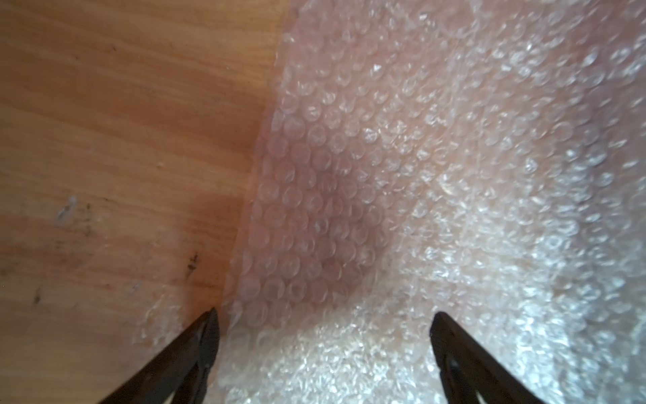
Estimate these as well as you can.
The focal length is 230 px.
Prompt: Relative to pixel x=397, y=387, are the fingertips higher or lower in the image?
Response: Higher

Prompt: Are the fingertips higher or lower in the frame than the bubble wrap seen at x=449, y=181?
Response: Lower

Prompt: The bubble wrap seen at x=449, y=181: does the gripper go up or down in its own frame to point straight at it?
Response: Up

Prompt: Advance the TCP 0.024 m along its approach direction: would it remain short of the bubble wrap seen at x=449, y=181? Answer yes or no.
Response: Yes

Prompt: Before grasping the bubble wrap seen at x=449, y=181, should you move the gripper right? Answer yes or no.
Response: Yes

